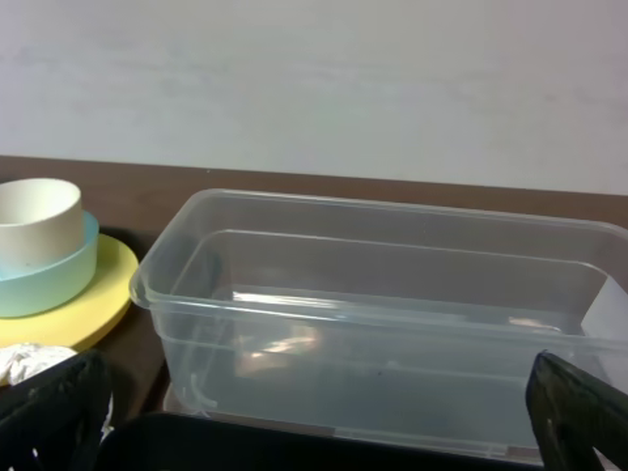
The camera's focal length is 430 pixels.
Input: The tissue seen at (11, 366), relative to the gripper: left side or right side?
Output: left
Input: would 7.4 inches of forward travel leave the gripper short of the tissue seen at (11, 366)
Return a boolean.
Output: false
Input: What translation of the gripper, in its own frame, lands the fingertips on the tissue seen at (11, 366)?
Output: left: 7.4 inches, down: 4.4 inches, forward: 5.1 inches
